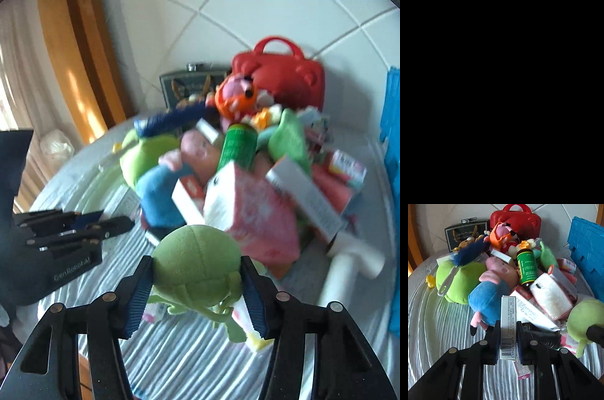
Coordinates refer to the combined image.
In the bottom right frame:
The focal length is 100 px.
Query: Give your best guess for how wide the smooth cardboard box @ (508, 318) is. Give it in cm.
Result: 1.8 cm
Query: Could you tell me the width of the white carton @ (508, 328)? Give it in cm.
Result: 1.8 cm
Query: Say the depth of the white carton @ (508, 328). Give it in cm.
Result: 11.0 cm
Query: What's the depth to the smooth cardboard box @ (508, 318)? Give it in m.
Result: 0.115 m
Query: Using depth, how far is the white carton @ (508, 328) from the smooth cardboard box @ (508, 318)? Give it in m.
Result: 0.011 m
